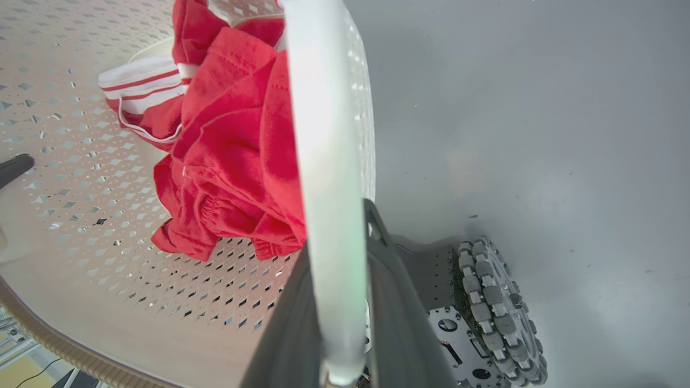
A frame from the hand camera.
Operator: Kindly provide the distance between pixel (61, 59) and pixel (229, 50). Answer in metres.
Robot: 0.171 m
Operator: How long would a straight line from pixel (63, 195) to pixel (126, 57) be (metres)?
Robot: 0.132 m
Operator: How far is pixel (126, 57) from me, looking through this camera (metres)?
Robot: 0.231 m
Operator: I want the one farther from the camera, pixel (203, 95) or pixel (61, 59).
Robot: Pixel (61, 59)
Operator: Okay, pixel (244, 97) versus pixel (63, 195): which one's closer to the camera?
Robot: Pixel (244, 97)
